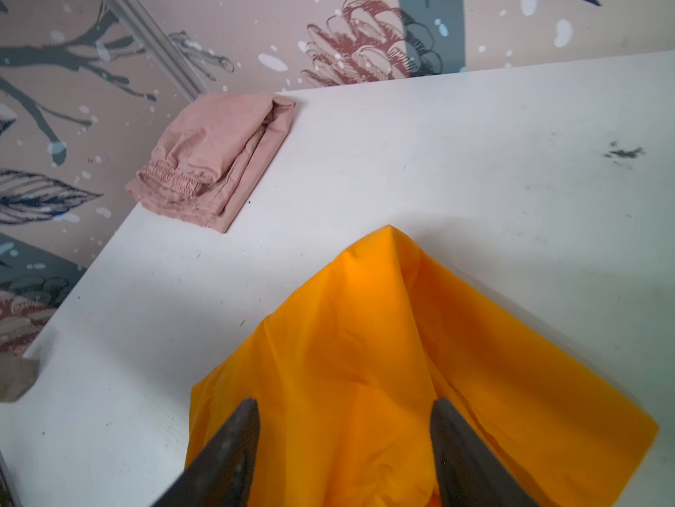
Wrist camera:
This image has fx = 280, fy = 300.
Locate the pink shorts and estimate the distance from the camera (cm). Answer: (213, 154), 48.7 cm
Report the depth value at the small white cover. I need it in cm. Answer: This photo doesn't show any small white cover.
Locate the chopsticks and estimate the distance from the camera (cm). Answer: I don't see the chopsticks anywhere in the frame.
